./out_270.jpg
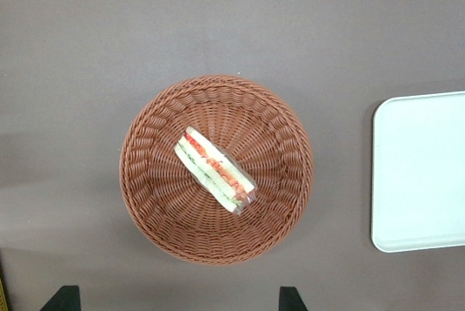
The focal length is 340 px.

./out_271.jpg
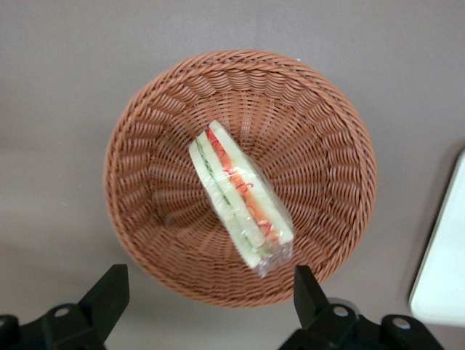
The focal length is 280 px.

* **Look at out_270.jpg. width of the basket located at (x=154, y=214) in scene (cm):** 29.1
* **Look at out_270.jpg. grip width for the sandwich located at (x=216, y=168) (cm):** 5.5
